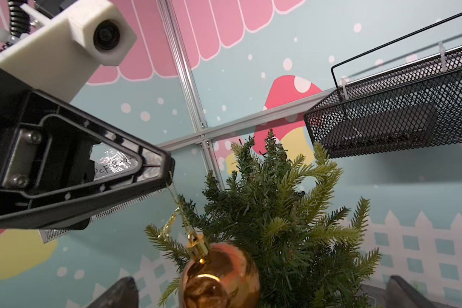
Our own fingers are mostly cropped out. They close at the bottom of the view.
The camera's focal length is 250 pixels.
1. Before grasping the tree at pixel (325, 306), what lateral and vertical alignment move is needed? In cm, please. Count right and up as positive.
(6.4, -18.2)
2. What is the remaining forward travel for the fingers to reach the tree at pixel (325, 306)? In cm, please.
12.1
